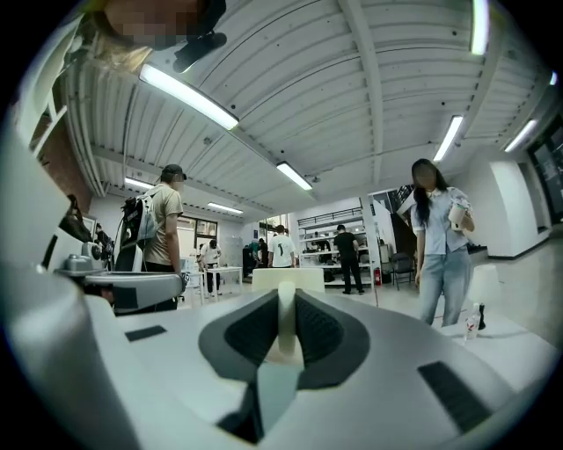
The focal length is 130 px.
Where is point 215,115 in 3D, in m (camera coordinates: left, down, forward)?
(0.772, -1.232, 1.162)

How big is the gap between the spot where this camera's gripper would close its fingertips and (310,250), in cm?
428.1

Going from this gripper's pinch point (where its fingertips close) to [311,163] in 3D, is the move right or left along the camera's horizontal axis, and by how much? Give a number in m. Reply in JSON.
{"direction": "right", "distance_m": 0.626}

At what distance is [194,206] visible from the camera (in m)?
4.588

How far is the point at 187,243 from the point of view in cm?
439.0

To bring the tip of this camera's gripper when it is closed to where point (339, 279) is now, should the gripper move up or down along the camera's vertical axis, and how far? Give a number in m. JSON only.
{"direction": "down", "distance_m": 1.595}

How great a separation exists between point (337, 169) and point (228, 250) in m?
4.909

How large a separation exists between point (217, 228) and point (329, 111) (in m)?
5.281

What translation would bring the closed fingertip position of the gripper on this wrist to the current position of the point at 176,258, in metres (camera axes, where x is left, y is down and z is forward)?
(0.852, 0.228, 0.765)

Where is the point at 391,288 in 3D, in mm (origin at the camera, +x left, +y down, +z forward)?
(-2529, 1539, 2442)

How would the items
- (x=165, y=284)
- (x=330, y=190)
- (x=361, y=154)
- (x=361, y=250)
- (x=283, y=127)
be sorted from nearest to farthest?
(x=165, y=284) < (x=283, y=127) < (x=361, y=154) < (x=361, y=250) < (x=330, y=190)

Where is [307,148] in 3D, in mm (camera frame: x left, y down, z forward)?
(-453, -1443, 2340)

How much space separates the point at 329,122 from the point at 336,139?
0.417 meters

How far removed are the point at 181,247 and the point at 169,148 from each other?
3.686 m

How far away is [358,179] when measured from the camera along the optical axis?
3480 millimetres

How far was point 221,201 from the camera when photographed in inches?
171.97

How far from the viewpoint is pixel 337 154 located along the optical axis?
97.44 inches

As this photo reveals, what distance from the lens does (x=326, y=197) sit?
442.6cm

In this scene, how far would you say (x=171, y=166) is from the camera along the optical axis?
3.090ft

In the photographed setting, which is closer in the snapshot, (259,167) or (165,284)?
(165,284)

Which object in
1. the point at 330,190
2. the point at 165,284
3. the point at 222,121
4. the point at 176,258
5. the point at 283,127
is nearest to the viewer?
the point at 165,284

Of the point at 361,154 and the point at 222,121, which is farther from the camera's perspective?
the point at 361,154

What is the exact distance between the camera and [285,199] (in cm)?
451.4

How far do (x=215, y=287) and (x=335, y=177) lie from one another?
416.0 cm

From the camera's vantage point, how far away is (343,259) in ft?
9.215

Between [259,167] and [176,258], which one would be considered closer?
[176,258]

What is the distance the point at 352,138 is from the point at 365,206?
6.755 feet
